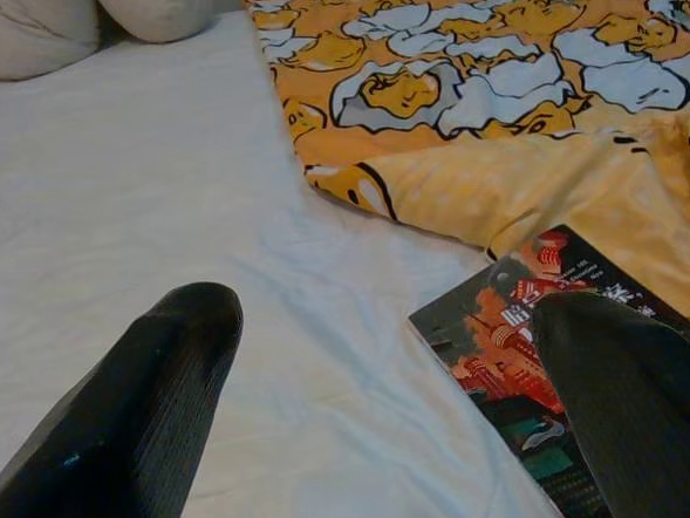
I want to know how far the point at (633, 454) is from the camera. I need it in m. Number only.
Answer: 0.070
What distance is there between the point at (503, 88) and the point at (633, 454)? I need it in m. Number only.
Answer: 0.583
Depth ordering question: the point at (159, 161) in front of the point at (291, 38) relative to the camera?
Answer: yep
